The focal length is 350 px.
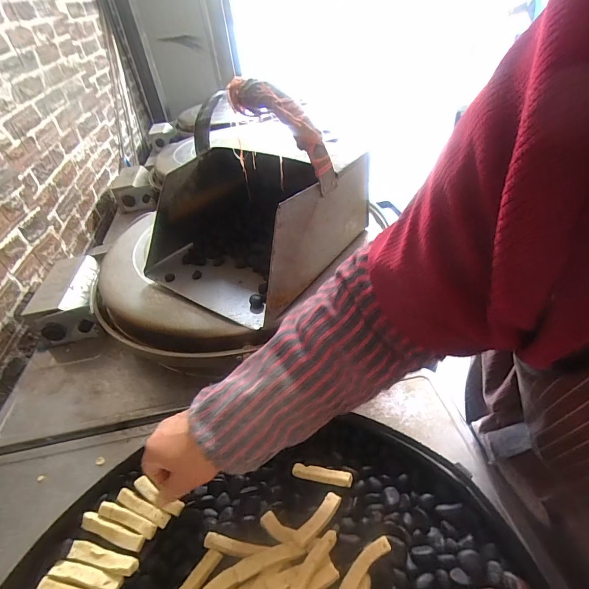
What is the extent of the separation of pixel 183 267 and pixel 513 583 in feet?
1.999

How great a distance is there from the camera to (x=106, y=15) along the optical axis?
1622 millimetres

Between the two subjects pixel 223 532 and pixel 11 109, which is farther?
pixel 11 109

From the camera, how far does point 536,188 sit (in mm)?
139

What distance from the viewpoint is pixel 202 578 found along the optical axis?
1.167 ft

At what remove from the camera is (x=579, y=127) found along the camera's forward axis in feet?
0.410

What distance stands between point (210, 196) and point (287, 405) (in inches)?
18.73

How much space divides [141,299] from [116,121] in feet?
4.127

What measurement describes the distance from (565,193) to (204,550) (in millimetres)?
454

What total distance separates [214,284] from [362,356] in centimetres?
34.2

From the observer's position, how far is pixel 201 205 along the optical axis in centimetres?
66.6

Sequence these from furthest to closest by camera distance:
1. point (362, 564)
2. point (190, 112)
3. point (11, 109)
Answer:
point (190, 112)
point (11, 109)
point (362, 564)

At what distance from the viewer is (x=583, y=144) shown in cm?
12.5

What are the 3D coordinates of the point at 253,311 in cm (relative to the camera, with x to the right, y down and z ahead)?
(-6.3, 2.6, 53.5)

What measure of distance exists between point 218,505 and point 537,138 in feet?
1.521

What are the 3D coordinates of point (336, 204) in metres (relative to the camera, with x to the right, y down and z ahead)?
(0.069, -0.147, 0.574)

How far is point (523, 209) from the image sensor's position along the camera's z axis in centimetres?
14.5

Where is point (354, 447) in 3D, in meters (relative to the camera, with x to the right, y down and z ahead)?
(0.077, 0.198, 0.450)

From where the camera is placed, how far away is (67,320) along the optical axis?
0.702 metres

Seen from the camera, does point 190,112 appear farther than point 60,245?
Yes

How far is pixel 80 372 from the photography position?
0.672m

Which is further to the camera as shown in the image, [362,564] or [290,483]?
[290,483]

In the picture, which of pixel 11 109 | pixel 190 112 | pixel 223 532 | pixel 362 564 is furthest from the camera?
pixel 190 112
